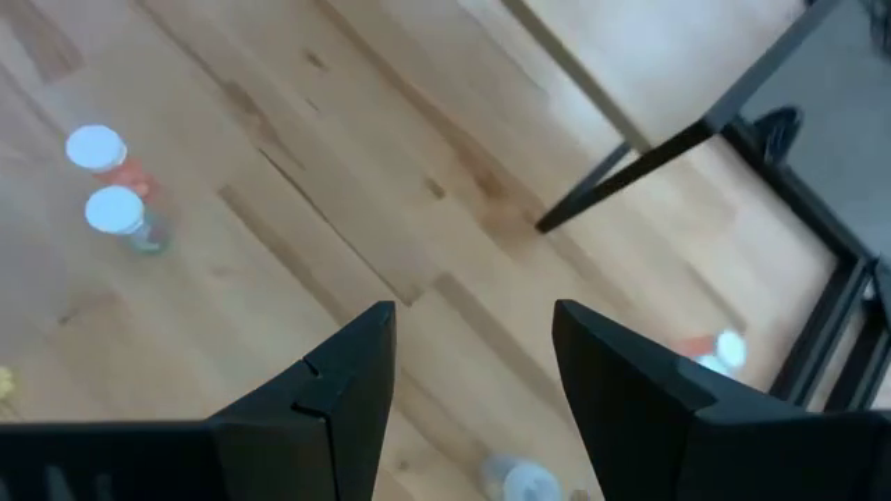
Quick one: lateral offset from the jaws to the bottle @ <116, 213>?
For the bottle @ <116, 213>: 18.9 cm left.
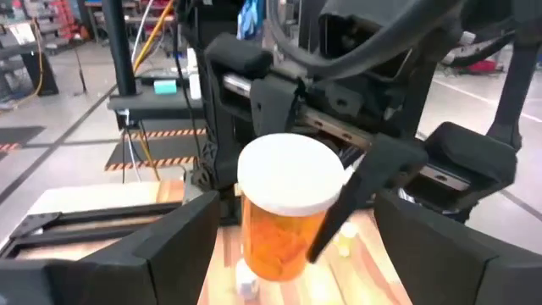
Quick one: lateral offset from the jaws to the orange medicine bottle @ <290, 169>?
For the orange medicine bottle @ <290, 169>: 0.3 cm left.
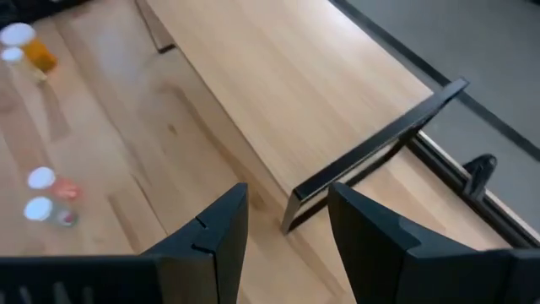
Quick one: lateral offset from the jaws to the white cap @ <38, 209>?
For the white cap @ <38, 209>: 27.4 cm left.
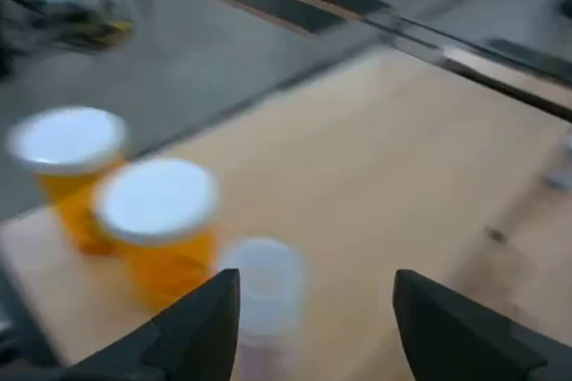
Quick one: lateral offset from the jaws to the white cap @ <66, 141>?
For the white cap @ <66, 141>: 10.6 cm left.
